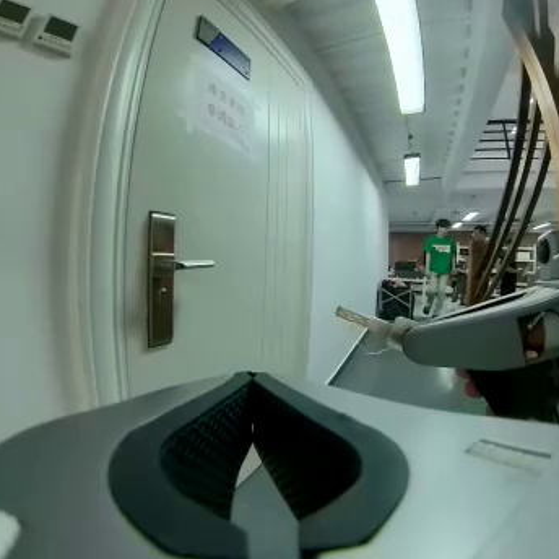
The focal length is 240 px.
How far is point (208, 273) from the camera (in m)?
0.697
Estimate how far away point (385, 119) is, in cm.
220.8
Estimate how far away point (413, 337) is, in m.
0.131
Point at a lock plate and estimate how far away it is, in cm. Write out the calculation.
Position in the image: (160, 278)
Endpoints: (161, 347), (163, 213)
Span in the image = √((163 − 161)² + (347 − 213)²) = 134 px
Physical span ≈ 32.5 cm
Depth = focal length × physical span / span in the image = 240 × 32.5 / 134 = 58.2 cm
